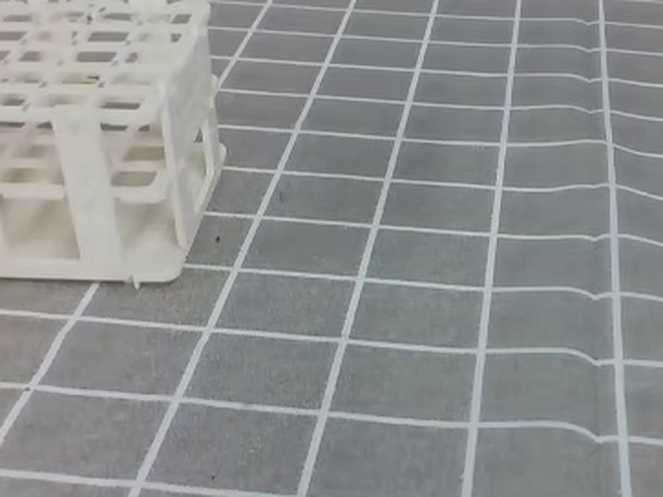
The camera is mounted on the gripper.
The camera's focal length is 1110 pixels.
Find out if pixel 238,150 is farther than 1.2 metres from the camera
Yes or no? Answer: no
Distance from camera to pixel 590,222: does it exceed 0.3 metres? Yes or no? Answer: yes
What distance separates pixel 249,77 from the camera in m? A rough figure will do. Answer: 0.56
What distance separates pixel 386,137 from the camera in m? A rough figure will do. Answer: 0.50
What's the straight distance from pixel 590,222 over to pixel 238,150 in m? A rough figure will do. Answer: 0.16
